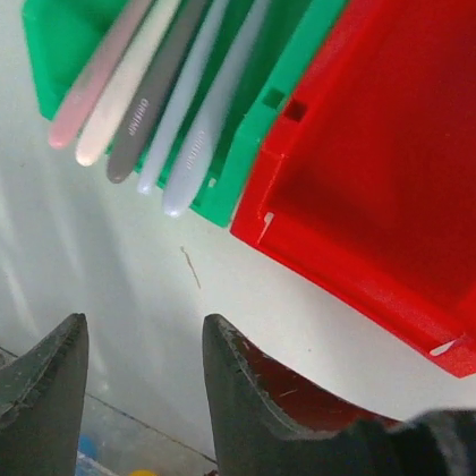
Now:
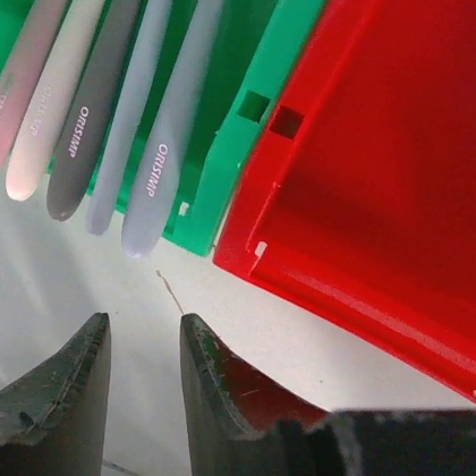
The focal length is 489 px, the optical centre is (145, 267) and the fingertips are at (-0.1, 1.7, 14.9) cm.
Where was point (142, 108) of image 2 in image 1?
[189, 103]
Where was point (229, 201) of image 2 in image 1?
[248, 175]
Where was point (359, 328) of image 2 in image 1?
[349, 296]
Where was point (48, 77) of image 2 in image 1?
[119, 75]
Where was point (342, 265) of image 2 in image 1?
[334, 241]
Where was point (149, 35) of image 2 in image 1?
[200, 50]
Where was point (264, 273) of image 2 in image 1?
[271, 241]
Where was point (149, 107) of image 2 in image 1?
[194, 103]
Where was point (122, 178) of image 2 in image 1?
[167, 157]
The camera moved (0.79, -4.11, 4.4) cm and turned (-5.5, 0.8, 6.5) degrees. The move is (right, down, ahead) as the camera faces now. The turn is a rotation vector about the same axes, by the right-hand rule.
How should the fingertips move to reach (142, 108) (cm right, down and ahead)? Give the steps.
Same point in image 1: (189, 103)
Lens distortion: small
With the camera's turn undone = (189, 103) rotated by (5.5, -0.8, -6.5) degrees = (161, 45)
Shift in y = 45 - 108 = -63 px
Pixels from centre = 45 - 267 = -222 px
Depth = (focal length * move down - pixels from centre * move ahead) / shift = (489 * (-4.11) - (-222) * 4.4) / (-63) = (-2009.79 - (-976.8)) / (-63) = -1032.99 / (-63) = 16.4 cm
Right of the camera = (x - centre x) * depth / focal length = (142 - 145) * 16.4 / 489 = -0.1 cm
Down from the camera = (y - centre y) * depth / focal length = (108 - 267) * 16.4 / 489 = -5.3 cm
Offset = (right, down, depth) - fingertips = (-0.1, -5.3, 16.4) - (-0.1, 1.7, 14.9) = (0.0, -7.0, 1.5) cm
Would the fingertips close on that exact spot? no
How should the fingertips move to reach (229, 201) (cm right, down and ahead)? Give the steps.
Same point in image 1: (248, 175)
Lens distortion: small
With the camera's turn undone = (248, 175) rotated by (5.5, -0.8, -6.5) degrees = (229, 115)
Shift in y = 115 - 201 = -86 px
Pixels from centre = 115 - 267 = -152 px
Depth = (focal length * move down - pixels from centre * move ahead) / shift = (489 * (-4.11) - (-152) * 4.4) / (-86) = (-2009.79 - (-668.8)) / (-86) = -1340.99 / (-86) = 15.6 cm
Right of the camera = (x - centre x) * depth / focal length = (229 - 145) * 15.6 / 489 = 2.7 cm
Down from the camera = (y - centre y) * depth / focal length = (201 - 267) * 15.6 / 489 = -2.1 cm
Offset = (right, down, depth) - fingertips = (2.7, -2.1, 15.6) - (-0.1, 1.7, 14.9) = (2.8, -3.8, 0.7) cm
Would the fingertips close on that exact spot? no
